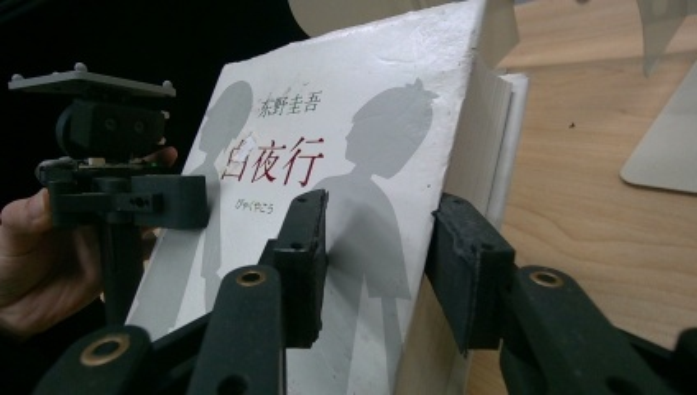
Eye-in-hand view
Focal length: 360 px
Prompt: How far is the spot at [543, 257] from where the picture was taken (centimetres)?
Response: Around 17.5 cm.

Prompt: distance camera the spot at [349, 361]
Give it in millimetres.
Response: Around 92 mm.

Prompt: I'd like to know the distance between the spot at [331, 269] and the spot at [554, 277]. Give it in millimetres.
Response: Around 57 mm.

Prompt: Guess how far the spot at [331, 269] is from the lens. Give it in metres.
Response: Around 0.103 m.

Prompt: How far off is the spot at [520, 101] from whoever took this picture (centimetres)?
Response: Around 12.9 cm.

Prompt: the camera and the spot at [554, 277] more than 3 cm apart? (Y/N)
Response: Y.

